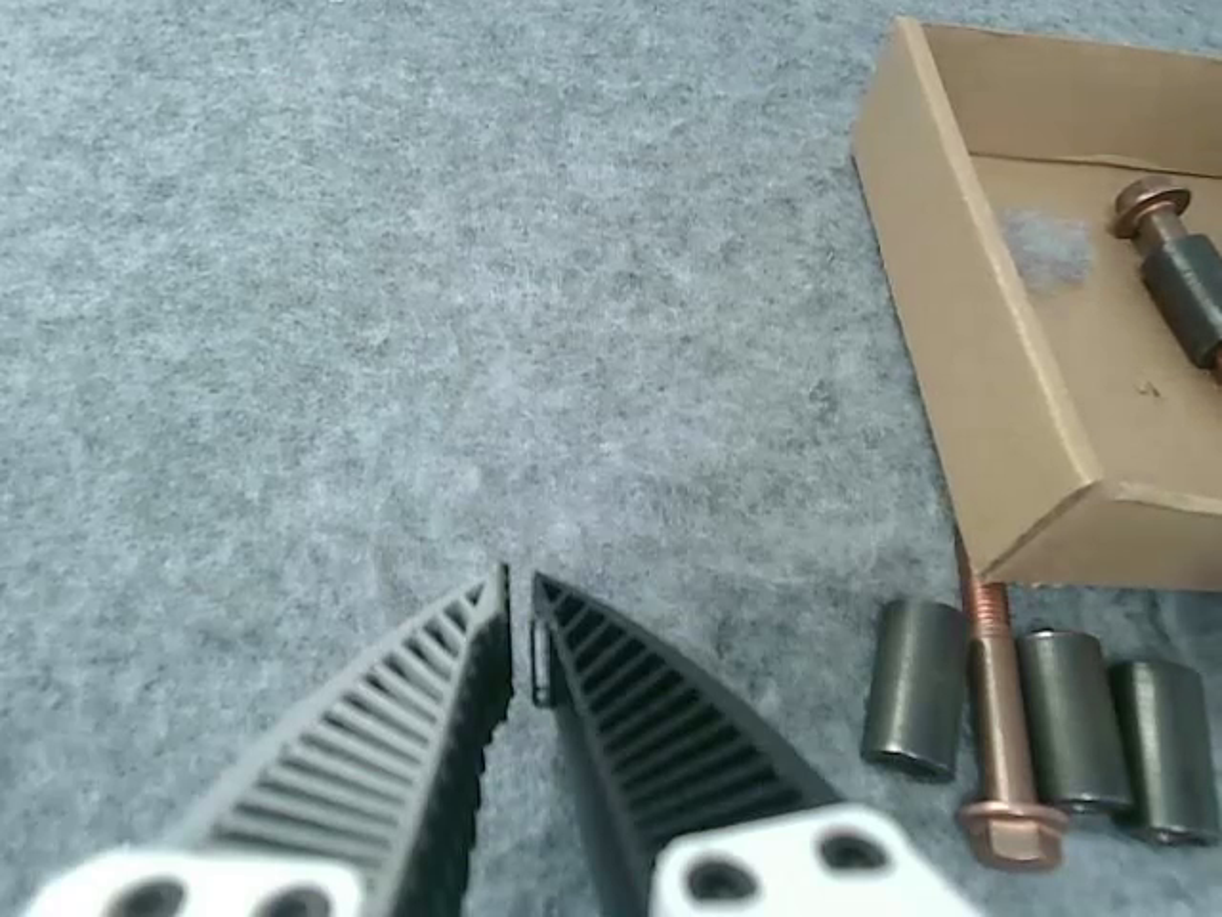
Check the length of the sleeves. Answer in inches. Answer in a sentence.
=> The actual length of the sleeves is close to 1.3 inches.
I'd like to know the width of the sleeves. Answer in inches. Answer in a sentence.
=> The width across the sleeves works out to 0.7 inches.
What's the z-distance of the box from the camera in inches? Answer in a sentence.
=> The camera is separated from the box by 6.9 inches.
